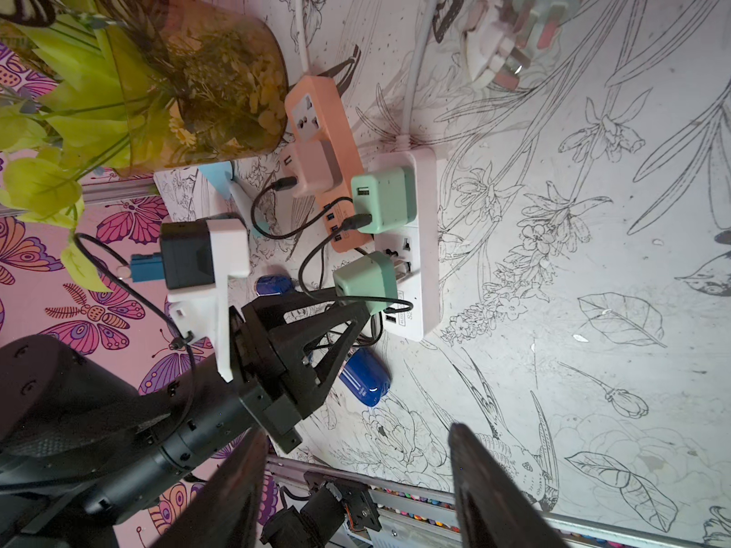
From this photo, how wide is the plug @ [308, 160]? Round it.
5 centimeters, roughly.
Depth of the plug @ [308, 160] from the viewer? Round it.
Roughly 27 centimeters.
